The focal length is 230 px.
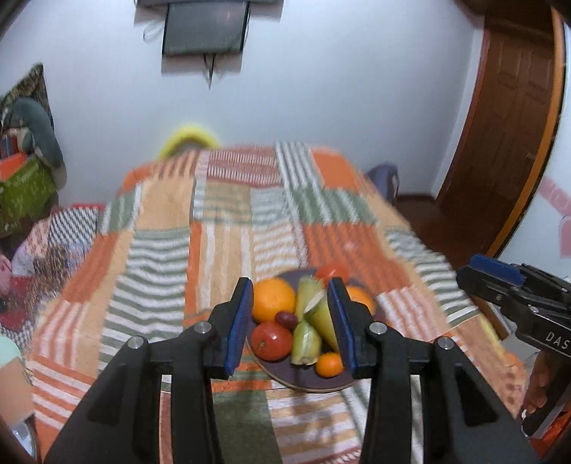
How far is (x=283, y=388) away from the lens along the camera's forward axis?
22.5 centimetres

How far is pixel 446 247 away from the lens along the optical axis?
148.1 centimetres

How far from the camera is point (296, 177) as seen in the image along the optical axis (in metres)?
0.553

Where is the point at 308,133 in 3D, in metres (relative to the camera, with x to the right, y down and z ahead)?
(0.131, -0.578, 1.272)

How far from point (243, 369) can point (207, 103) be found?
1175 millimetres

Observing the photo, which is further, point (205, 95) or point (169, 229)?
point (205, 95)

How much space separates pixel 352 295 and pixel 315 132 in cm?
121.2

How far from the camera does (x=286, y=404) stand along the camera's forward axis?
207 mm

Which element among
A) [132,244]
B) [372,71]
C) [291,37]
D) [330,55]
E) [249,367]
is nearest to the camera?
[249,367]

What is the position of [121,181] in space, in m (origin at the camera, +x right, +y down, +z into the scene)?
(-0.961, -0.286, 1.093)

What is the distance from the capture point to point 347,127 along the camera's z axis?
130.5 cm

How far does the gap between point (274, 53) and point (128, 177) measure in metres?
0.948

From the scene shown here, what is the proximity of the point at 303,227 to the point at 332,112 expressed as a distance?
1071 millimetres

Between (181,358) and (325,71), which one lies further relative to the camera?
(325,71)

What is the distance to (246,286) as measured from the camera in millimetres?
109

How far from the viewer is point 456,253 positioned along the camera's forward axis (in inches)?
56.32

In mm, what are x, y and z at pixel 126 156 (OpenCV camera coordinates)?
(-889, -409, 1018)

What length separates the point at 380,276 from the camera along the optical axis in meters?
0.361

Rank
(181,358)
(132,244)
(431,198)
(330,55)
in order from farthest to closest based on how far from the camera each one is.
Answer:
(431,198), (330,55), (132,244), (181,358)

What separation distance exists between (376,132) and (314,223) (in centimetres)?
126.3

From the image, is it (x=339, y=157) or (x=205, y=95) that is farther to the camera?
(x=205, y=95)

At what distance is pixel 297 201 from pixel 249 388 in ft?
1.214

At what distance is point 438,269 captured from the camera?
0.395 metres
